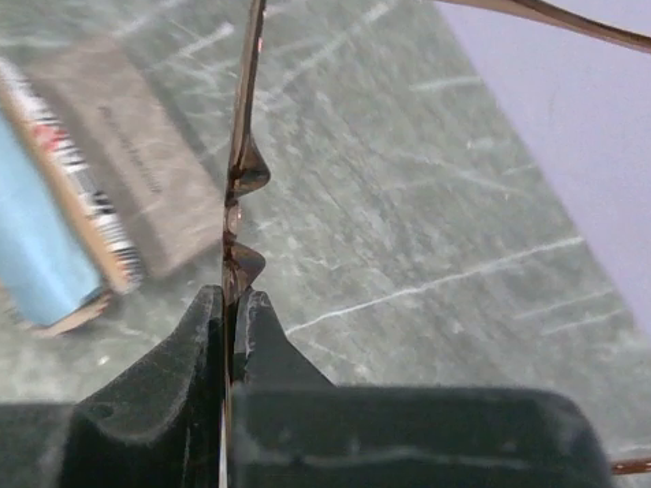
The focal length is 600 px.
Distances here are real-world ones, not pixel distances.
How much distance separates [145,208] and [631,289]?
0.371 meters

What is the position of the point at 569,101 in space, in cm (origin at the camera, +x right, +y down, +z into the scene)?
(17.3, -10.2, 44.2)

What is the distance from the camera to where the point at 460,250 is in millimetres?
459

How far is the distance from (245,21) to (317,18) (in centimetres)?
5.7

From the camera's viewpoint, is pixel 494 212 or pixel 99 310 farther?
pixel 494 212

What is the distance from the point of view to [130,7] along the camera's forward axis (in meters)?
0.416

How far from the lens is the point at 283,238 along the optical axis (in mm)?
421

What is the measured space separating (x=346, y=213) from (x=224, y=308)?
0.317 metres

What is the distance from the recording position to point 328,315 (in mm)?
421

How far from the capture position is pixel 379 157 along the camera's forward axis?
0.453 m

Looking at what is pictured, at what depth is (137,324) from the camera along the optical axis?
1.253ft

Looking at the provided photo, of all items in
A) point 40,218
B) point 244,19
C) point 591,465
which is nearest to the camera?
point 591,465

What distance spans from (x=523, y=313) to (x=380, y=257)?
0.119 m

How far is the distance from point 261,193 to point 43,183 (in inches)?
5.80

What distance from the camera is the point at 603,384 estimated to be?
47.6 cm

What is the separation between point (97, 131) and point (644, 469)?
465 mm

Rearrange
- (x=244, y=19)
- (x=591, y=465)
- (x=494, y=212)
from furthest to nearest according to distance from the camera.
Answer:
(x=494, y=212), (x=244, y=19), (x=591, y=465)

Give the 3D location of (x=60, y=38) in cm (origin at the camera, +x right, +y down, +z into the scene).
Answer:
(-18.7, -14.5, 39.7)

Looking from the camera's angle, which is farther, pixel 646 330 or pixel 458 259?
pixel 646 330

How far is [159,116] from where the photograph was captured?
1.227 ft

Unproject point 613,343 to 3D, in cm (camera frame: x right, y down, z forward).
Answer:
(22.0, 7.7, 48.4)

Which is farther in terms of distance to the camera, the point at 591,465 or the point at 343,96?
the point at 343,96

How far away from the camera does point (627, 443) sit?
47.3 centimetres
